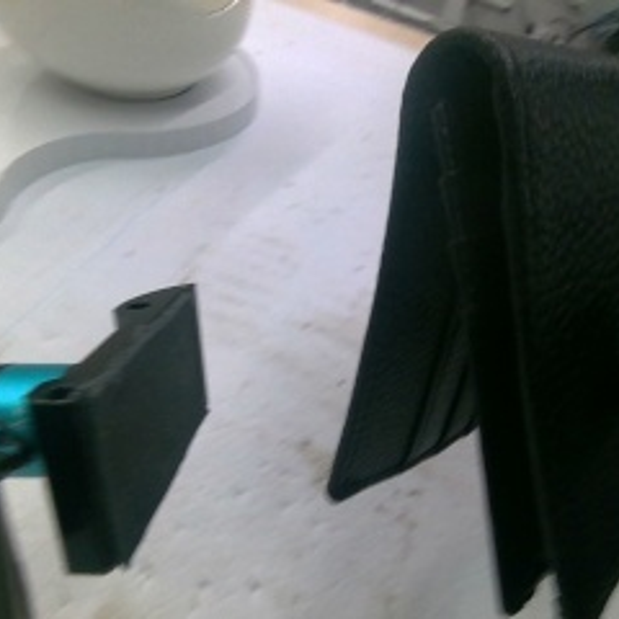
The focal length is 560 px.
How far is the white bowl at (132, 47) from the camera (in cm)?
26.4
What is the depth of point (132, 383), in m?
0.078
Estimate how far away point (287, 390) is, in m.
0.210
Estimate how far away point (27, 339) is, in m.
0.199
